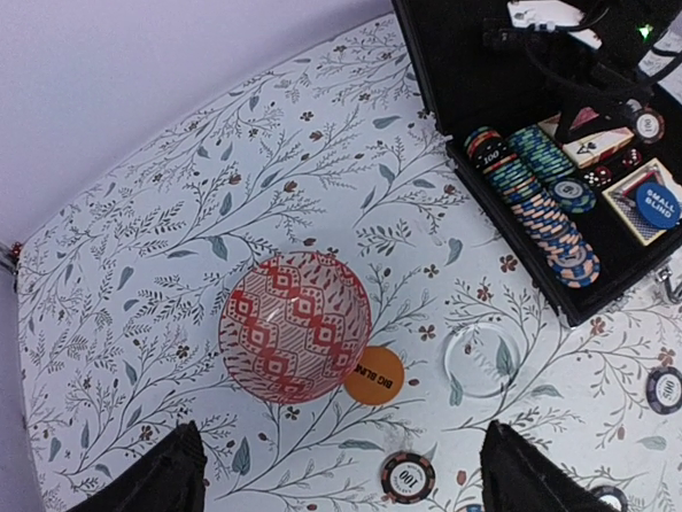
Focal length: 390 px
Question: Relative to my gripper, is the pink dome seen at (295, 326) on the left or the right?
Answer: The pink dome seen at (295, 326)? left.

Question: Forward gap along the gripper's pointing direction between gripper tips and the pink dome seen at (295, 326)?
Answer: Close to 203 mm.

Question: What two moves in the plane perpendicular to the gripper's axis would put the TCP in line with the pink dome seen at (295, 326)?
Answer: You'd move 40 mm to the left and 111 mm down.

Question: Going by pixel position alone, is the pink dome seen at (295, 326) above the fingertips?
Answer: Yes.

